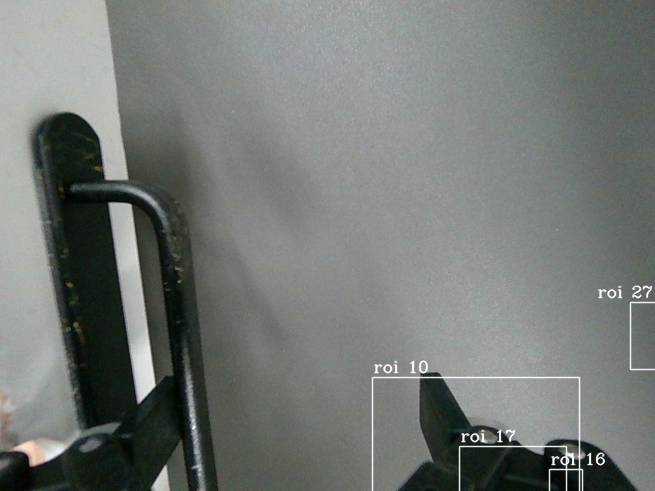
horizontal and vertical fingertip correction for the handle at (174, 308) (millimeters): 41 to the left and 46 up
